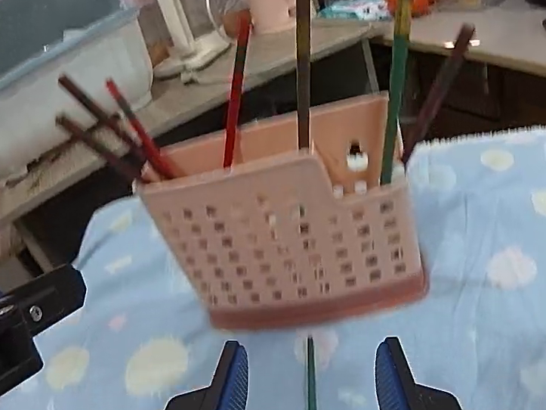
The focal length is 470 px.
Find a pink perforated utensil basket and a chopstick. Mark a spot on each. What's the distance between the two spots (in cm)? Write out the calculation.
Pink perforated utensil basket: at (263, 238), depth ≈ 32.5 cm
Chopstick: at (452, 64), depth ≈ 23.8 cm
Offset across the image ≈ 14.6 cm
Depth offset = 32.5 - 23.8 = 8.7 cm
Distance = √(offset across the image² + depth offset²) = √(14.6² + 8.7²) = 17.0 cm
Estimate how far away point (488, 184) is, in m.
0.42
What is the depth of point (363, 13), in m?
0.94
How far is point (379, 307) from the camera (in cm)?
36.1
